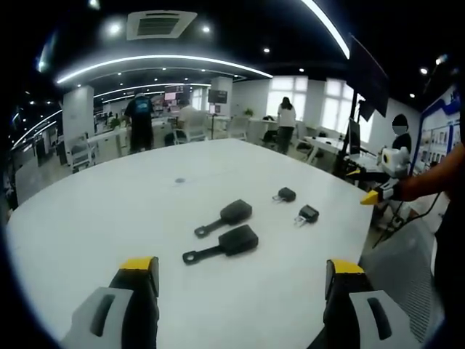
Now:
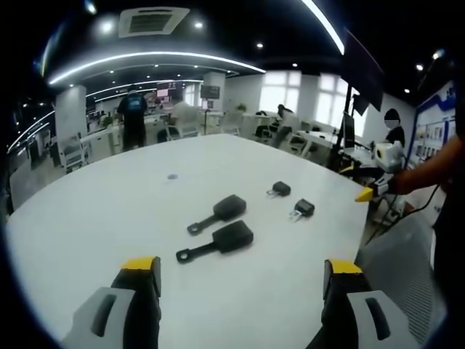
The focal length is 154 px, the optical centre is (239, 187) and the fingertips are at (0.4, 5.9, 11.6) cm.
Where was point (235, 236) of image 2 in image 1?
[241, 240]
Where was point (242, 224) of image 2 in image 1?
[247, 228]
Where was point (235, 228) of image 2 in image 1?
[241, 232]
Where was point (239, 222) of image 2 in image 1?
[245, 227]
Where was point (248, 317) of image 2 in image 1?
[250, 317]
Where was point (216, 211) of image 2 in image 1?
[222, 215]
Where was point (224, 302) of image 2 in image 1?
[228, 303]
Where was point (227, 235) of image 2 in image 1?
[232, 238]
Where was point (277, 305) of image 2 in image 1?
[279, 306]
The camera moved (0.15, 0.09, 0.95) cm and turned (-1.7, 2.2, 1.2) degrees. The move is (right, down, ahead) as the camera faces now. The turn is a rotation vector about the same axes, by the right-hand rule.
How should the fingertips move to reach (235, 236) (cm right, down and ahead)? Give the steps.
Match in image 1: (241, 240)
Lens distortion: small
With the camera's turn undone = (241, 240) rotated by (1.7, -2.2, -1.2) degrees = (236, 235)
Shift in x = 236 − 235 = 1 px, too small to triangulate
Depth ≈ 28.8 cm
Right of the camera ≈ -0.7 cm
Down from the camera ≈ 9.5 cm
Offset = (right, down, depth) − fingertips = (-0.7, 9.5, 28.8) − (0.4, 5.9, 11.6) = (-1.1, 3.6, 17.2) cm
Is that point where the fingertips would close? no
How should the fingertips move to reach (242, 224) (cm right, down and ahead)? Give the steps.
Match in image 1: (247, 228)
Lens distortion: small
With the camera's turn undone = (247, 228) rotated by (1.7, -2.2, -1.2) degrees = (242, 223)
Shift in y = 223 − 224 = -1 px, too small to triangulate
Depth ≈ 31.7 cm
Right of the camera = (x − centre x) × depth ÷ focal length = (242 − 239) × 31.7 ÷ 154 = 0.6 cm
Down from the camera = (y − centre y) × depth ÷ focal length = (224 − 187) × 31.7 ÷ 154 = 7.6 cm
Offset = (right, down, depth) − fingertips = (0.6, 7.6, 31.7) − (0.4, 5.9, 11.6) = (0.2, 1.7, 20.1) cm
Is that point where the fingertips would close? no
